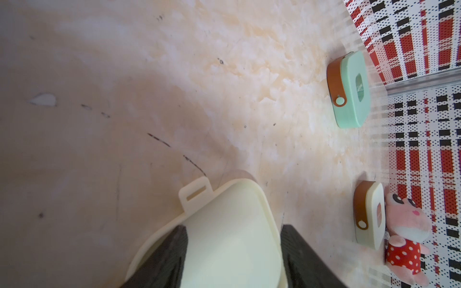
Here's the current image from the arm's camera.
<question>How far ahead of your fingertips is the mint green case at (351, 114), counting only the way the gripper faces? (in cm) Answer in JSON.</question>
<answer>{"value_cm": 17.5}</answer>
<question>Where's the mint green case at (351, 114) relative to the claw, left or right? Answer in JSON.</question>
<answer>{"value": "right"}</answer>
